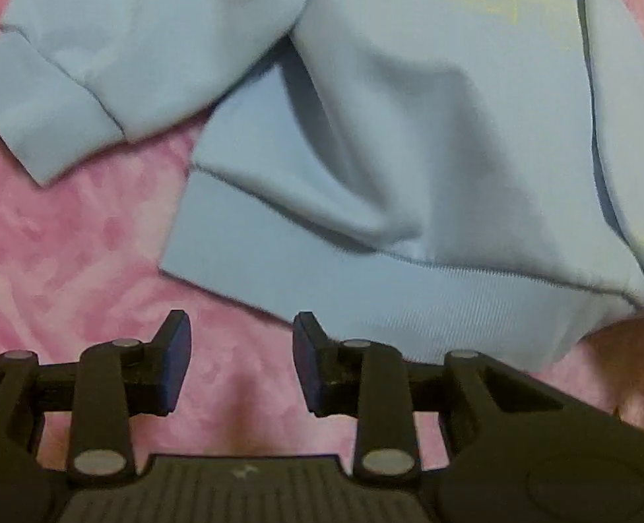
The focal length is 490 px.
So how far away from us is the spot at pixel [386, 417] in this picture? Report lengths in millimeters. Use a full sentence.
The spot at pixel [386, 417] lies at roughly 79 mm from the camera.
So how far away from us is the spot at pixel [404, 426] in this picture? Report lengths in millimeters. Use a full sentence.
The spot at pixel [404, 426] lies at roughly 76 mm from the camera.
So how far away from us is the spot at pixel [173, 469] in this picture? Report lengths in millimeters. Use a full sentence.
The spot at pixel [173, 469] lies at roughly 62 mm from the camera.
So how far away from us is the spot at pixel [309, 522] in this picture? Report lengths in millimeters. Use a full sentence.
The spot at pixel [309, 522] lies at roughly 54 mm from the camera.
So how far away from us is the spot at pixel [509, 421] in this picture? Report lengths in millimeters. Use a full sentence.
The spot at pixel [509, 421] lies at roughly 73 mm from the camera.
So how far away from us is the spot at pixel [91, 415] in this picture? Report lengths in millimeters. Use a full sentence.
The spot at pixel [91, 415] lies at roughly 71 mm from the camera.
